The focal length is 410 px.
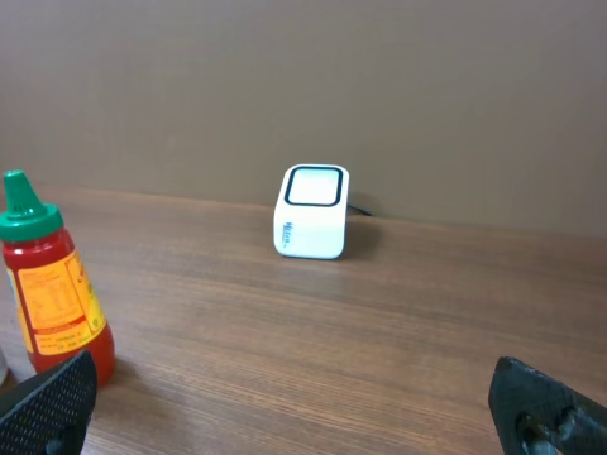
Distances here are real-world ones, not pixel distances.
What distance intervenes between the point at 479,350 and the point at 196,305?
28.5 centimetres

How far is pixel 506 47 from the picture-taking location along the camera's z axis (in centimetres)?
50.1

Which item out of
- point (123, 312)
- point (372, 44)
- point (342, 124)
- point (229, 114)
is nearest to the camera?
point (123, 312)

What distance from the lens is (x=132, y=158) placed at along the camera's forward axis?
0.732 metres

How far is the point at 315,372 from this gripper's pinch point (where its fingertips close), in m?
0.272

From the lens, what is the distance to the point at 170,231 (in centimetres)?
61.0

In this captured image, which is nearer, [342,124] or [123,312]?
[123,312]

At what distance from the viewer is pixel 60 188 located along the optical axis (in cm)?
79.3

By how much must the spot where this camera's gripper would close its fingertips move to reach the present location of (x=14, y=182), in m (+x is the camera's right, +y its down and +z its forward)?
(-0.194, -0.065, 0.177)

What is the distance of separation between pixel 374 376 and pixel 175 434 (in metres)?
0.164

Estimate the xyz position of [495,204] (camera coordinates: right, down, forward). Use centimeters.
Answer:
(27.1, -3.3, 58.6)

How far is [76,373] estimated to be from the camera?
3.37 inches

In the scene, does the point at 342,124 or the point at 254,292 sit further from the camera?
the point at 342,124

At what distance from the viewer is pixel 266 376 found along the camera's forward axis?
347 mm

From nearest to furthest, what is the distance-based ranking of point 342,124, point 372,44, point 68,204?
point 372,44 < point 342,124 < point 68,204

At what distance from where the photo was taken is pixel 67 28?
2.153ft

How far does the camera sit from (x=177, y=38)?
24.10 inches

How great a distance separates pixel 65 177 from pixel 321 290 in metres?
0.622

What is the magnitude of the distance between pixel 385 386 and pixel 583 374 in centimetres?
16.7

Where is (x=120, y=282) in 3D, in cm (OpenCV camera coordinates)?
(-21.9, 6.6, 48.4)

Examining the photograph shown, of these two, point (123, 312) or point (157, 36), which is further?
point (157, 36)

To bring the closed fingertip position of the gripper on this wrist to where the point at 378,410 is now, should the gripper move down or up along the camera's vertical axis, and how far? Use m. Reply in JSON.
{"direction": "down", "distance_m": 0.106}

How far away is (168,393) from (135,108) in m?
0.520

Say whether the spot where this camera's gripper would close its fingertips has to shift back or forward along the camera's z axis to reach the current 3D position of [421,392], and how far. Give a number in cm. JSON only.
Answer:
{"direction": "forward", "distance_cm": 23.6}

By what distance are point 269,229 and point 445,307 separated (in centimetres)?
27.8

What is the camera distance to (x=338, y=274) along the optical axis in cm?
49.2

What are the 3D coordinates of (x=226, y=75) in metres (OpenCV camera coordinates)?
(-0.116, -0.230, 0.615)
